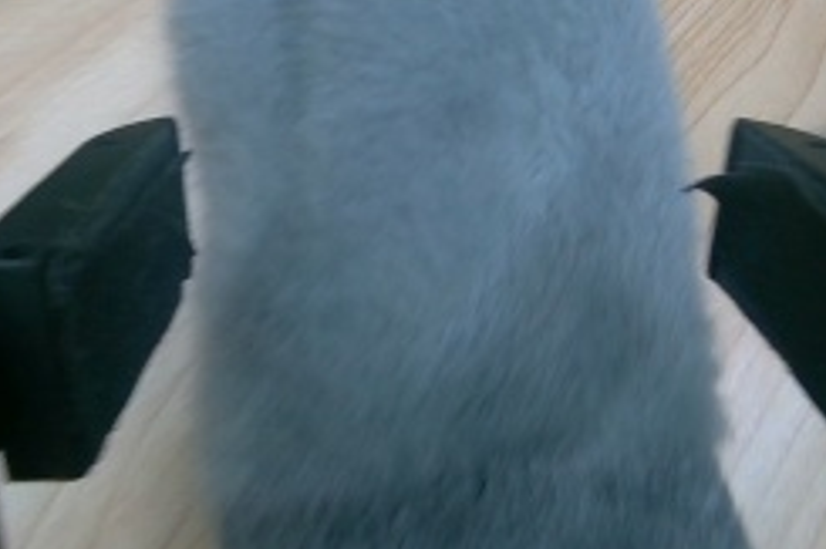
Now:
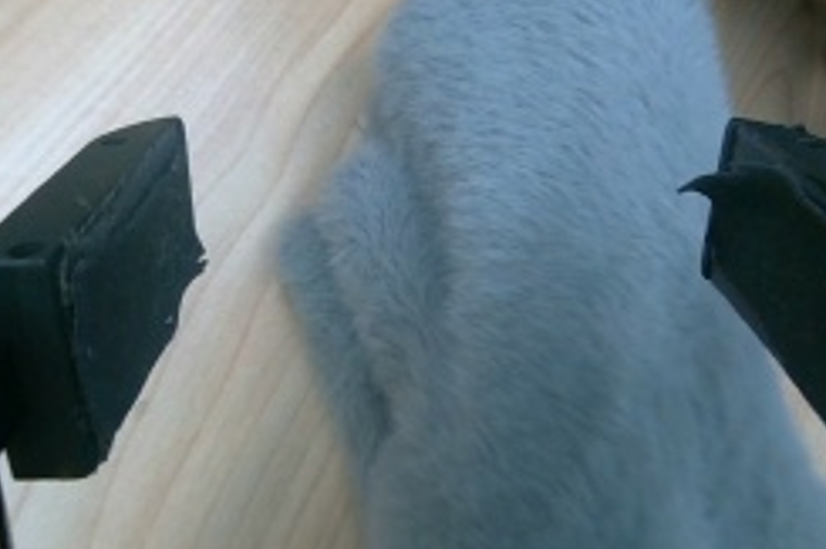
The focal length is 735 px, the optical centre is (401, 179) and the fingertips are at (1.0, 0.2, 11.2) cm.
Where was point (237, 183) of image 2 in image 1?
[763, 83]
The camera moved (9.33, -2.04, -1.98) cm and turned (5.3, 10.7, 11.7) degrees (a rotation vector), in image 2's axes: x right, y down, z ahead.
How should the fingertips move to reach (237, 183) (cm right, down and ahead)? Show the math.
In image 1: (763, 83)
Lens distortion: small
Corrected for the turn = (763, 83) rotated by (-5.3, -10.7, -11.7) degrees = (585, 103)
Disparity in x = 585 - 237 = 348 px
Pixels from centre = 585 - 401 = 184 px
Depth = (focal length · move right - pixels from centre · move ahead) / disparity = (735 · 9.33 - 184 · (-1.98)) / 348 = (6857.55 - (-364.32)) / 348 = 7221.87 / 348 = 20.8 cm
Right of the camera = (x - centre x) · depth / focal length = (237 - 401) · 20.8 / 735 = -4.6 cm
Down from the camera = (y - centre y) · depth / focal length = (183 - 179) · 20.8 / 735 = 0.1 cm
From the fingertips = (right, down, depth) - fingertips = (-4.6, 0.1, 20.8) - (1.0, 0.2, 11.2) = (-5.6, -0.1, 9.6) cm
Would closing now pinch that exact spot? no
